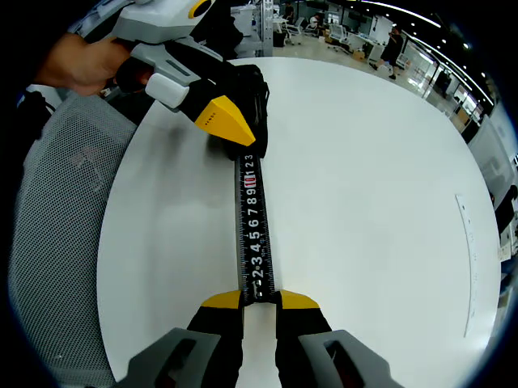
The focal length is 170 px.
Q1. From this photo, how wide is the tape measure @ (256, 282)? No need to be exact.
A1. 2 centimeters.

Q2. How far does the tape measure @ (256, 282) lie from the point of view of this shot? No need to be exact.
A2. 11 centimeters.

